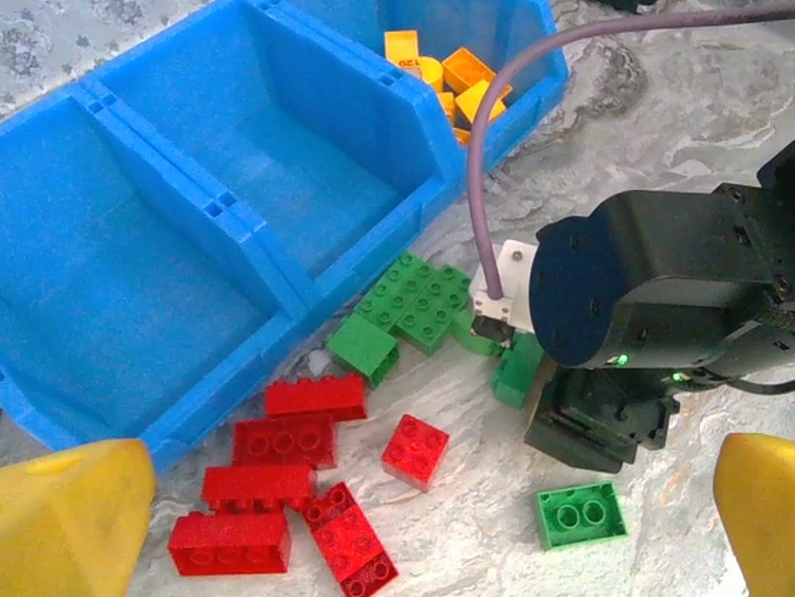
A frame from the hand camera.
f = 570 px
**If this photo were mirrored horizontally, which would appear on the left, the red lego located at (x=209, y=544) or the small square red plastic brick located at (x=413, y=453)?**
The small square red plastic brick

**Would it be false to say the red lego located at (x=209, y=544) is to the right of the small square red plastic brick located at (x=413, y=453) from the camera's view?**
Yes

